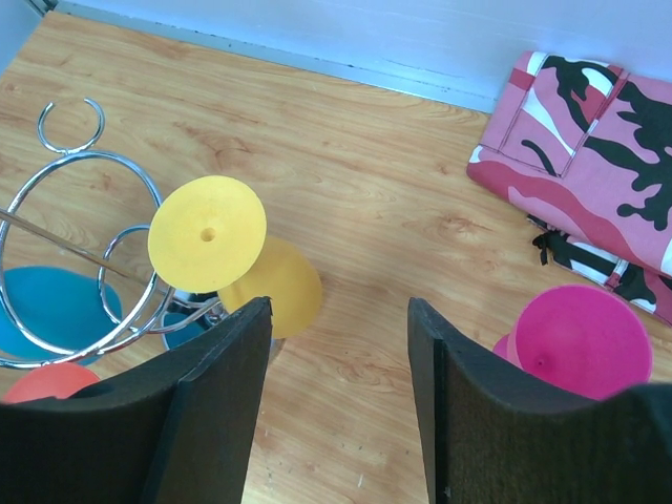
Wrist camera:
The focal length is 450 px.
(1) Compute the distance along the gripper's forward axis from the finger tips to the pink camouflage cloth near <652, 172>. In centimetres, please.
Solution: 23.7 cm.
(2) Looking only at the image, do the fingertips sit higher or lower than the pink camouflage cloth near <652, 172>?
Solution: Lower.
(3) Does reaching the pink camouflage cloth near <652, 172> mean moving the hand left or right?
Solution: Right.
